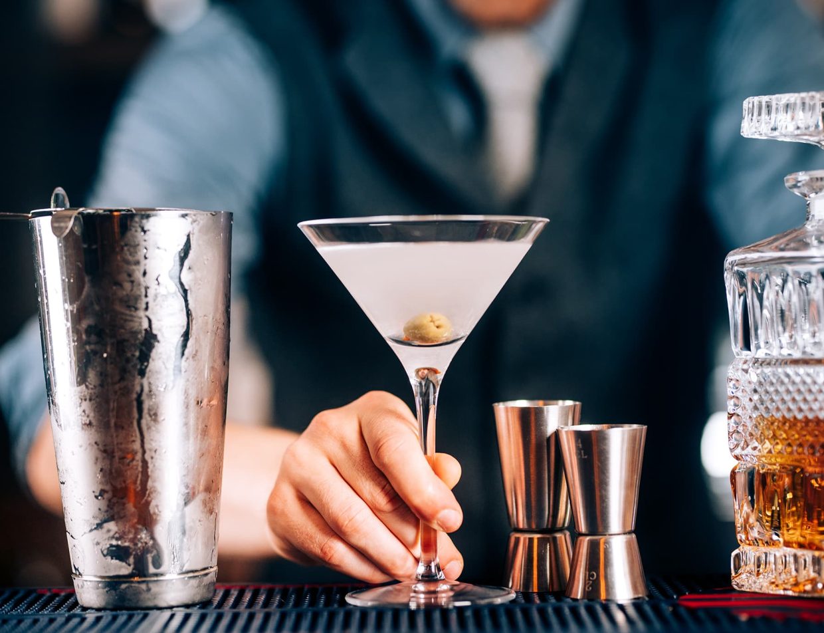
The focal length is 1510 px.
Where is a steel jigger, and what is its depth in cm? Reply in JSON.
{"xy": [535, 492], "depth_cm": 69.1}
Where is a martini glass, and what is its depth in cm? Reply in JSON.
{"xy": [426, 330], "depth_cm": 69.3}
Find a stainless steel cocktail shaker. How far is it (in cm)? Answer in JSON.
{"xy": [135, 394], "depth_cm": 65.7}
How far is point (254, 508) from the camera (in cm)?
87.9
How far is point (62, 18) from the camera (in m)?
0.899
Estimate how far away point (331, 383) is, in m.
0.894
